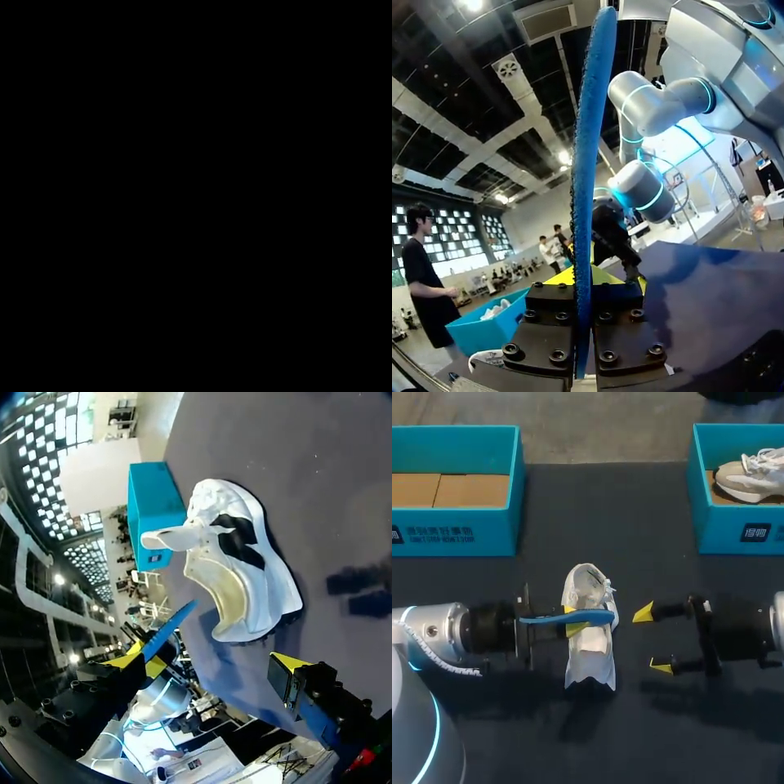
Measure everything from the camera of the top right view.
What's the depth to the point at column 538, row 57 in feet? about 10.6 feet
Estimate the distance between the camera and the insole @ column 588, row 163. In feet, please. about 0.2 feet
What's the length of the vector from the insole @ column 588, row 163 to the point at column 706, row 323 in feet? about 1.0 feet
